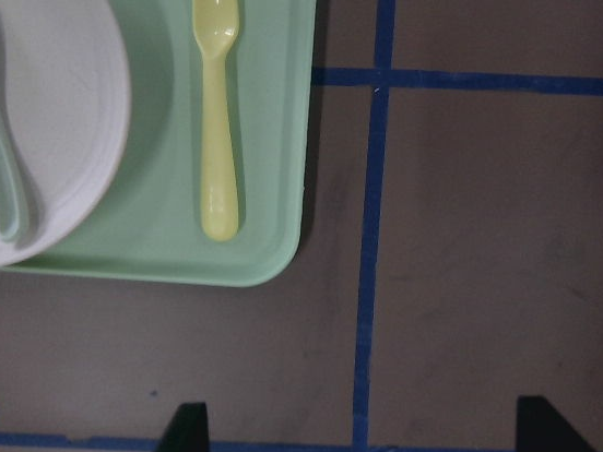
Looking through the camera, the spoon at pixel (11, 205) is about 11.2 in away.
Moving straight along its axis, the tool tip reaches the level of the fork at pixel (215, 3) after 5.1 in.
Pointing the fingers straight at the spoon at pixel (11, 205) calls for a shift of 7.4 in to the left and 2.3 in up.
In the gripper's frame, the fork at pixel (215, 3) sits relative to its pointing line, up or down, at 6.6 in up.
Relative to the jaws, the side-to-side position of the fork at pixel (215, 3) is 2.8 in to the left.
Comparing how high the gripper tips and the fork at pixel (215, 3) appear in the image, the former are lower.
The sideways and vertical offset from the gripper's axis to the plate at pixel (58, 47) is 6.2 in to the left and 5.7 in up.
